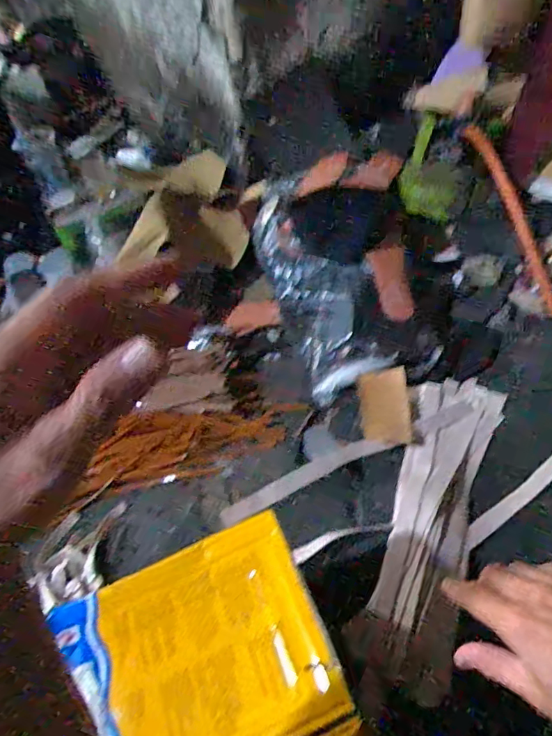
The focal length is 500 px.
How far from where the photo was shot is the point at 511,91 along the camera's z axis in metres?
1.035

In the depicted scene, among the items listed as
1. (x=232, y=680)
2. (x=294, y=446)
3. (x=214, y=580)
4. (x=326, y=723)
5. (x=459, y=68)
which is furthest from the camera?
(x=459, y=68)

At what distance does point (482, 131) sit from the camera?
1.065 m

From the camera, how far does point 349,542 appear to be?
716 millimetres

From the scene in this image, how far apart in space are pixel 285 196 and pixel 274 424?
0.468 m

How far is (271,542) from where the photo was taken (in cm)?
51.3

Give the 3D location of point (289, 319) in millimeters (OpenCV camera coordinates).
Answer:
(28, -99, 1028)

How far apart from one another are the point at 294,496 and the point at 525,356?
0.523 m

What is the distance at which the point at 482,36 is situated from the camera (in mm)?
991

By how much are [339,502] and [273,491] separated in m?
0.112

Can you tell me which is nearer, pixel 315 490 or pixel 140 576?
pixel 140 576

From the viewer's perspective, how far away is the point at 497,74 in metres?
1.036

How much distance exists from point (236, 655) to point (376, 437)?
18.66 inches

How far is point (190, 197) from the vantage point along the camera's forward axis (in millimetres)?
1076

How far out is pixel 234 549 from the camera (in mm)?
518

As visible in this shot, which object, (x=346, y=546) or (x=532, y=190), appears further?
(x=532, y=190)

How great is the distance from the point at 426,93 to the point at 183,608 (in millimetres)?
1093

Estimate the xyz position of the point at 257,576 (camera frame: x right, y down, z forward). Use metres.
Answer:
(-0.019, 0.210, 0.492)

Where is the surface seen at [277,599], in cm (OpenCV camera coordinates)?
(0.1, 22.6, 47.4)

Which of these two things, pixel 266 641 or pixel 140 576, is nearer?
pixel 266 641

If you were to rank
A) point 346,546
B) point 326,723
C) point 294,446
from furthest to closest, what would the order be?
point 294,446
point 346,546
point 326,723

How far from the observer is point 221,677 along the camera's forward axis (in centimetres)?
44.9

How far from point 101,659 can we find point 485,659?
0.355 metres
